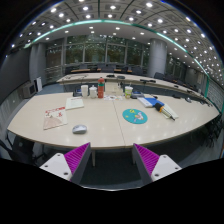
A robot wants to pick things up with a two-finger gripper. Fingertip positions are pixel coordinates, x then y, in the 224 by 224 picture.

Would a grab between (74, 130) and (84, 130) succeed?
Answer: No

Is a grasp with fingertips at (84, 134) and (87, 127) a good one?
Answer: Yes

